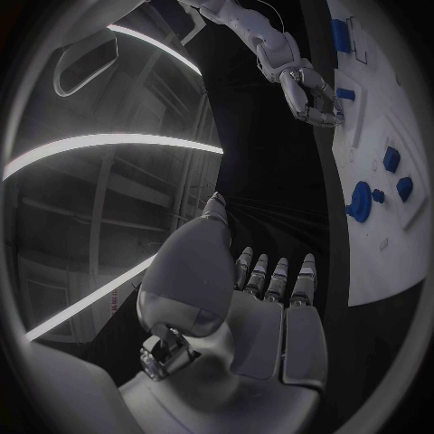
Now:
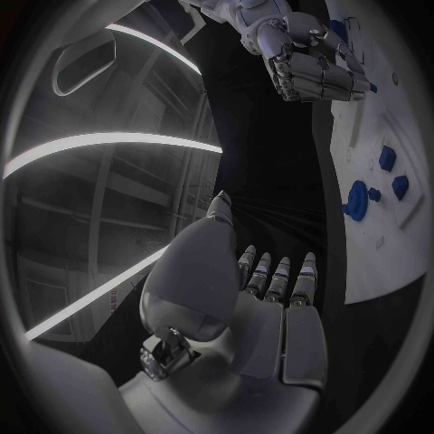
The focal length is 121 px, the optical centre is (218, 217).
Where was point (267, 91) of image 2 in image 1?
[267, 92]
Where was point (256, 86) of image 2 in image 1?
[257, 86]
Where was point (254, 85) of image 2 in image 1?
[255, 85]
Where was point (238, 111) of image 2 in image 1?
[238, 112]
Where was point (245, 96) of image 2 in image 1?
[246, 96]
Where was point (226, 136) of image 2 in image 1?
[227, 136]
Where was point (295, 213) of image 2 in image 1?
[296, 214]
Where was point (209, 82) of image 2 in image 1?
[209, 83]
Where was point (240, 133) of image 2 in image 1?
[240, 134]
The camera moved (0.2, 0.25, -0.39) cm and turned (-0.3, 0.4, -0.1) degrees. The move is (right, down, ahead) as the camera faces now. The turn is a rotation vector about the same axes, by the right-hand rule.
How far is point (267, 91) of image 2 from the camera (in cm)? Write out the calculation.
Match in image 1: (267, 92)
Lens distortion: too large to triangulate
Depth by eye ~ 95.9 cm
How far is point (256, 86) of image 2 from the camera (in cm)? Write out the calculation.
Match in image 1: (257, 86)
Lens distortion: too large to triangulate
Depth by eye ~ 98.5 cm
